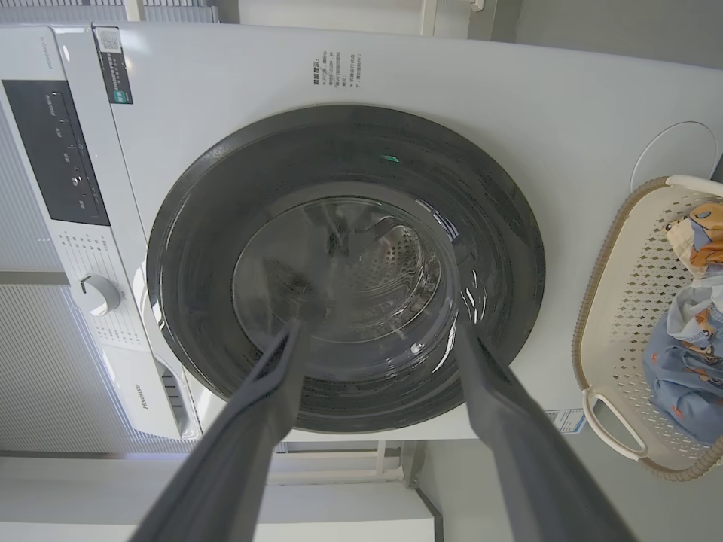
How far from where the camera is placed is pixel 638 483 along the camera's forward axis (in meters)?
0.54

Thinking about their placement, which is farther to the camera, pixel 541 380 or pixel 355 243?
pixel 541 380

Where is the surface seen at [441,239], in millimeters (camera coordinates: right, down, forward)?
(93, -36, 435)

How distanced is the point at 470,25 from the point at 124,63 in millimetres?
1058

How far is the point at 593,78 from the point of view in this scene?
0.36m

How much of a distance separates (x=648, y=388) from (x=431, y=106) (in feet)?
1.45

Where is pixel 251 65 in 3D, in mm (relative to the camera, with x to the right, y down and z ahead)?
(-102, -189, 341)

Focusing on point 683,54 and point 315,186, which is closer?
point 315,186

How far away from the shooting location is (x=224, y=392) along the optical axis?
498mm

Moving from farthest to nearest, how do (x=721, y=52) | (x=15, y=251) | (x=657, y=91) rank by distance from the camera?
(x=15, y=251) → (x=721, y=52) → (x=657, y=91)

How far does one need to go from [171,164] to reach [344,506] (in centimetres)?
163.4

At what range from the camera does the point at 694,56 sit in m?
0.47

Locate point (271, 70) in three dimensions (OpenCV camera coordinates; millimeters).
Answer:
(-84, -186, 344)

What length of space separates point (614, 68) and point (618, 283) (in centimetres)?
25.5

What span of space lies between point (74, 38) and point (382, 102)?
28.9 centimetres

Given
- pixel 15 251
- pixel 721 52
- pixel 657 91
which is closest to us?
pixel 657 91

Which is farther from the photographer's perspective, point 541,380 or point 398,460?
point 398,460

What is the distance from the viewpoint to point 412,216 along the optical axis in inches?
16.37

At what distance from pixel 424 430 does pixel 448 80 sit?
0.53 m

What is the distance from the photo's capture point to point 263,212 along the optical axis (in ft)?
1.28

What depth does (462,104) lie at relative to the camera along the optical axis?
367 millimetres

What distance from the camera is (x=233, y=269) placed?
1.435ft

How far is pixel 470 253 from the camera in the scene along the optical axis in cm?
42.7
